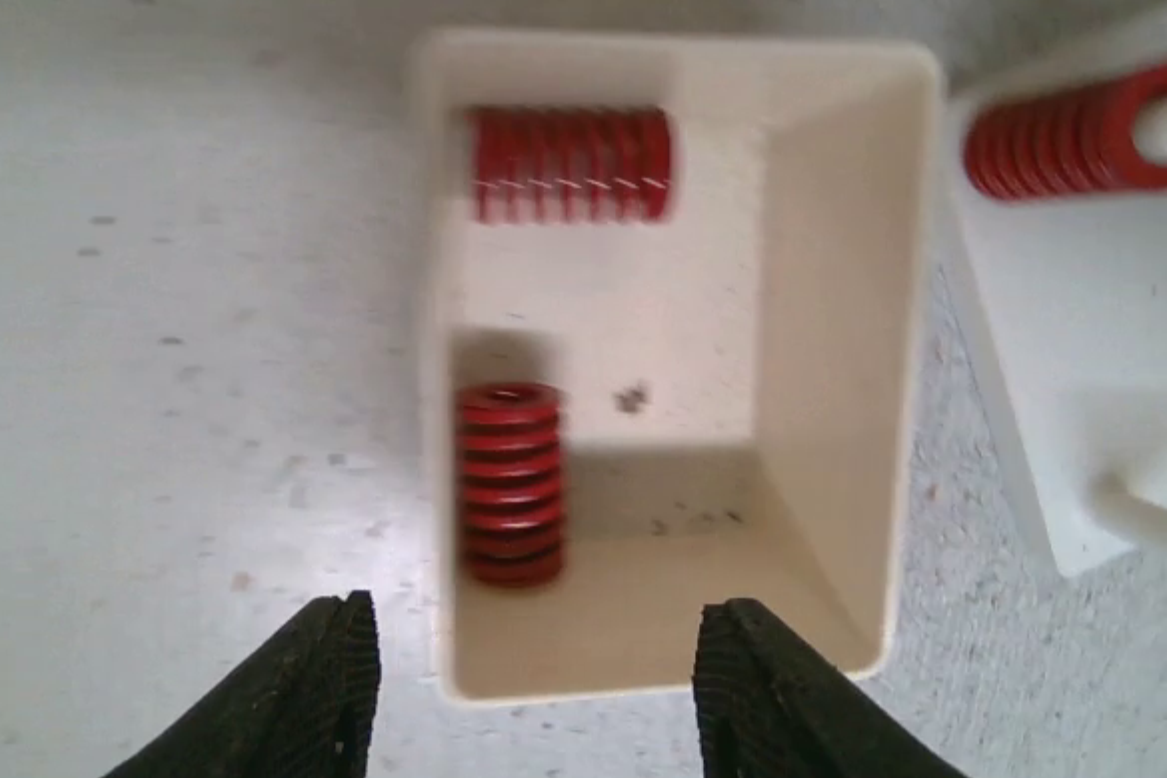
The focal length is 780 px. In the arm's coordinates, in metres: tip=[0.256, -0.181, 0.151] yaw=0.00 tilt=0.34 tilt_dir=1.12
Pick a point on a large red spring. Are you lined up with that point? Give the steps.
Large red spring: pixel (596, 165)
Spot straight below the gripper: (483, 440)
Error right in the picture ~ 0.029 m
Error up in the picture ~ 0.070 m
Picture right, in the arm's axes = (cos(yaw), sin(yaw)) = (cos(0.00), sin(0.00)) = (1.000, 0.000)
Picture up, in the arm's axes = (-sin(yaw), cos(yaw)) = (0.000, 1.000)
Move = error right * picture right + error up * picture up = 0.029 * (1.000, 0.000) + 0.070 * (0.000, 1.000) = (0.029, 0.070) m
Goal = tip + move = (0.256, -0.181) + (0.029, 0.070) = (0.285, -0.111) m
Distance to move = sqrt(0.029**2 + 0.070**2) = 0.076 m
Lined up (within 0.02 m)? 0.076 >= 0.02, so no
